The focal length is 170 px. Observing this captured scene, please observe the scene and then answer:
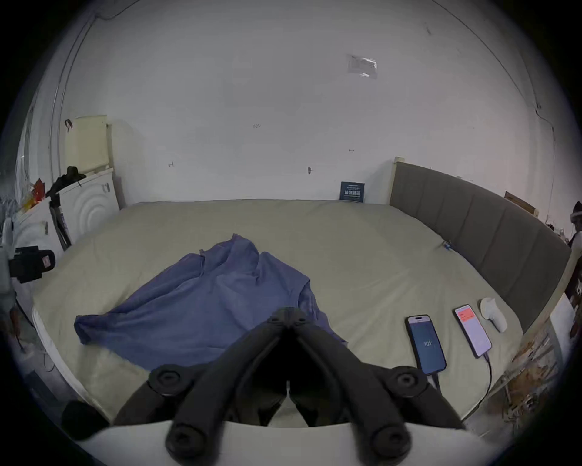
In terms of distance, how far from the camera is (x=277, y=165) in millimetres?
1035

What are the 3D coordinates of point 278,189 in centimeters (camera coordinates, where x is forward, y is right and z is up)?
(111.0, -8.6, 28.8)

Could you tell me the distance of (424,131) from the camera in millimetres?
904

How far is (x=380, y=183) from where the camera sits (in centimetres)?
110.4

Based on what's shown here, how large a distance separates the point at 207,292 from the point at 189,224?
47.3 cm

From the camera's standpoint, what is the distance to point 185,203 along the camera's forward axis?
1015mm

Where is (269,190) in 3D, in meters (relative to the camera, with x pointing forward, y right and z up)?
(1.110, -0.142, 0.283)

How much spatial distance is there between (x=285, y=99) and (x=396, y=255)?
102.4 cm

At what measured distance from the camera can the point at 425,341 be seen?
24.0cm

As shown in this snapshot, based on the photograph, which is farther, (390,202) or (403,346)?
(390,202)

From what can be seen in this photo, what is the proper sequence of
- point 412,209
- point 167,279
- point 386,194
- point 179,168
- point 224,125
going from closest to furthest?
1. point 167,279
2. point 412,209
3. point 224,125
4. point 179,168
5. point 386,194

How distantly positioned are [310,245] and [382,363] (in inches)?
16.28

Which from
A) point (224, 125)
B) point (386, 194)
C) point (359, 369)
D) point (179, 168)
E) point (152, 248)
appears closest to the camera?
point (359, 369)

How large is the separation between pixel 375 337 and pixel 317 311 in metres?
0.13

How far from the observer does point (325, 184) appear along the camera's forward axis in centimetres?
110.7

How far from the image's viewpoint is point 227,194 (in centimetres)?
110.6

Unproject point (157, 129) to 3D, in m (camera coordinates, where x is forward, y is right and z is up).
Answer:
(0.835, -0.958, 0.748)

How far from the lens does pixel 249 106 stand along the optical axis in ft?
2.79

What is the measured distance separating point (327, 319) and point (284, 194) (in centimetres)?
92.5

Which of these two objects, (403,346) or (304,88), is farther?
(304,88)

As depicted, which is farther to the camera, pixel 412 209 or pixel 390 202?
pixel 390 202

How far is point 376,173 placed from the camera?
3.506ft

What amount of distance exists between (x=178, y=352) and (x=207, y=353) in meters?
0.06
